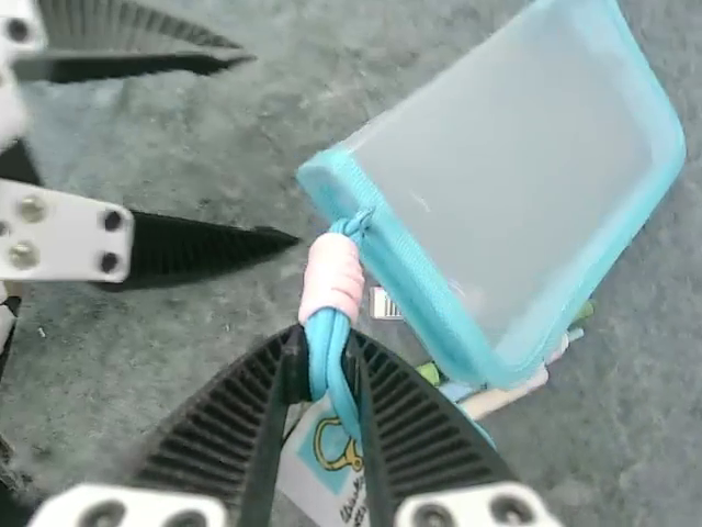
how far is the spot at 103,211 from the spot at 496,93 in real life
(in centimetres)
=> 21.3 centimeters
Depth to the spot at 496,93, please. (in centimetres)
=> 26.7 centimeters
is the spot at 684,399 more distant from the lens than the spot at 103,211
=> Yep
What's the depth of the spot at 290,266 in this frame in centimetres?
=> 27.1 centimeters
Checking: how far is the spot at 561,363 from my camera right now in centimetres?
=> 28.9 centimeters
